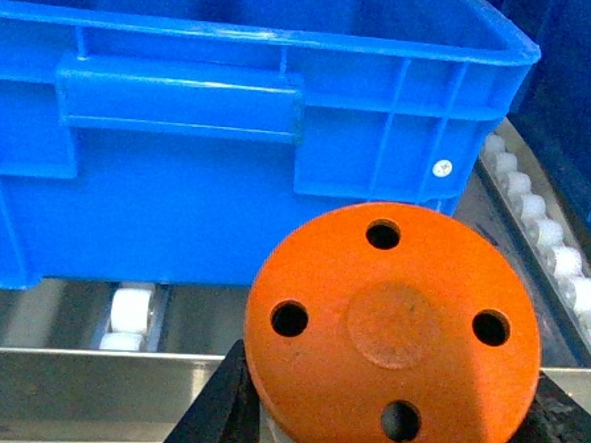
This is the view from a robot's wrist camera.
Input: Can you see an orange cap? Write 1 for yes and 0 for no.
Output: 1
